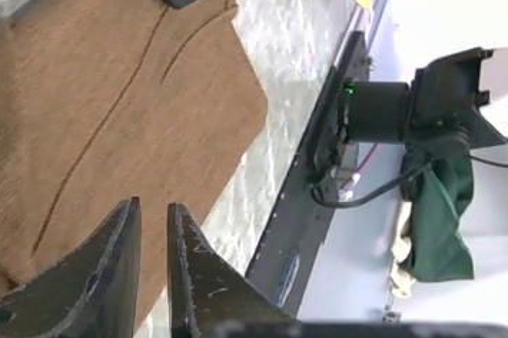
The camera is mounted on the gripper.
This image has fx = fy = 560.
<question>How should I move, left or right, to get my gripper in line with the brown cloth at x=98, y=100?</question>
<answer>Left.</answer>
